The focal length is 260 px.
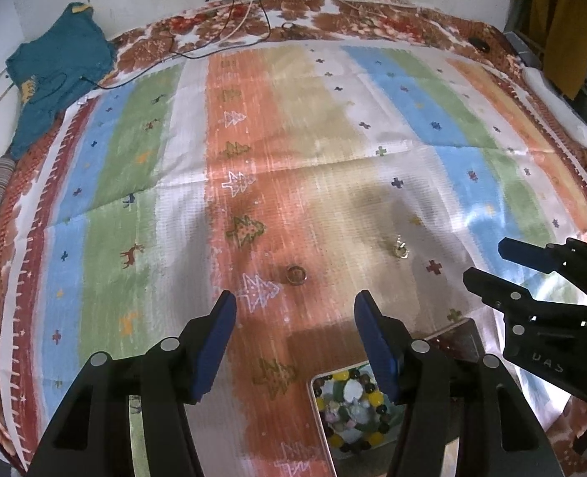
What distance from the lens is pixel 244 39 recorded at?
499mm

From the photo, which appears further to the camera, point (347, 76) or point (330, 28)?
point (330, 28)

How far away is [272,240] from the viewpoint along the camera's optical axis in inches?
10.38

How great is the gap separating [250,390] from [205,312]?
8.3cm

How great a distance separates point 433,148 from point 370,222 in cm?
17.8

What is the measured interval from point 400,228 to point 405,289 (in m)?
0.070

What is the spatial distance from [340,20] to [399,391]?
0.863m

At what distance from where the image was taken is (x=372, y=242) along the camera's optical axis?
0.866 feet

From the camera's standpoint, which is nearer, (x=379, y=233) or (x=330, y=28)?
(x=379, y=233)

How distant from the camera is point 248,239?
263 millimetres

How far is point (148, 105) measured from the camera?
14.93 inches

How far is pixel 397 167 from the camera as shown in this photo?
30.7 cm

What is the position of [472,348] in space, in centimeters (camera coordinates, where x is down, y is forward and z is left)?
(9.1, 15.8, -14.6)

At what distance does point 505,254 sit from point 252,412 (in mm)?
247

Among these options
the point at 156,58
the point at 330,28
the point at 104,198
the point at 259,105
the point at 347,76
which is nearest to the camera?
the point at 104,198

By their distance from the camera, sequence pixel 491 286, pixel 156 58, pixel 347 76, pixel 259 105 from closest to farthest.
pixel 491 286
pixel 259 105
pixel 347 76
pixel 156 58

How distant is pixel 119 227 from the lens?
265 millimetres

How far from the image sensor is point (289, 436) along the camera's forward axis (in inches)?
6.77

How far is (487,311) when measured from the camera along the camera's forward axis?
214 millimetres

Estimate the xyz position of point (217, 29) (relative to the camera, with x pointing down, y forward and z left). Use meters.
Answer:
(-0.584, 0.519, 0.214)

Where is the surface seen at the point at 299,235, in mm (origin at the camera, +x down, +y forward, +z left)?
(-3, 268, -7)

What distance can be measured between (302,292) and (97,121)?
1.732 ft

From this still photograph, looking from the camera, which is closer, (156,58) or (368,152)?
(368,152)
